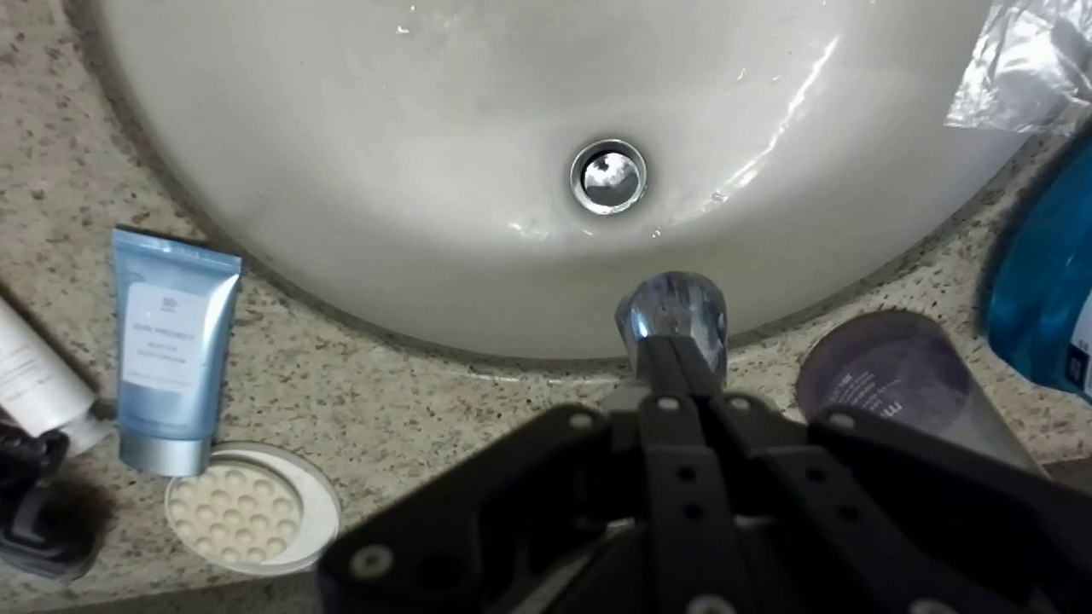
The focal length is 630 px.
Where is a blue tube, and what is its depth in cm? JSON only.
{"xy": [176, 275], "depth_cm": 27.4}
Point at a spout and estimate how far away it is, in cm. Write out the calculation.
Position in the image: (672, 305)
Edge pixels: (618, 326), (726, 326)
Apparent span = 726 - 618 = 108 px
Real span ≈ 4.0 cm
Distance = focal length * real span / apparent span = 630 * 4.0 / 108 = 23.3 cm
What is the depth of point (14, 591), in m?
0.379
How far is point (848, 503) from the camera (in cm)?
9.1
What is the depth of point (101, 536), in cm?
36.1
